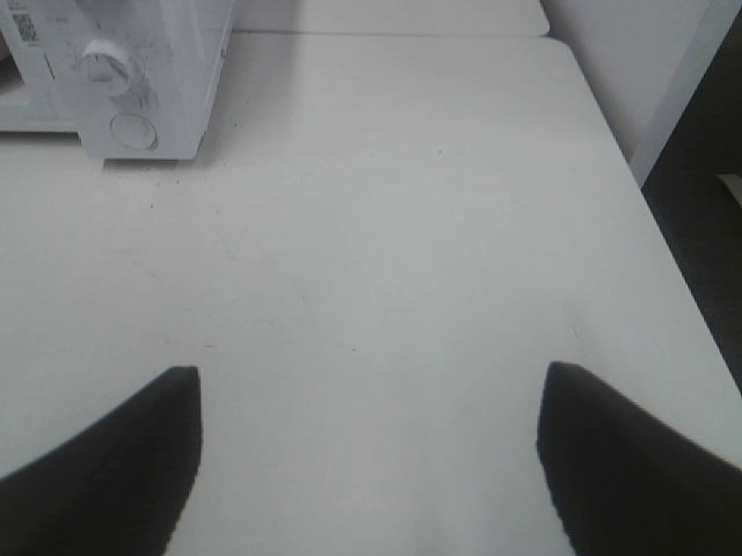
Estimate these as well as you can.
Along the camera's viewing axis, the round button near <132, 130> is 19.0 in out.
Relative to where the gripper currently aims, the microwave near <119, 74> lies 6.9 in left and 1.7 in up.
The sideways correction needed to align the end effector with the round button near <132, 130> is 7.4 in left.
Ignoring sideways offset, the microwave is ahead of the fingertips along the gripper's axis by 13.7 in.
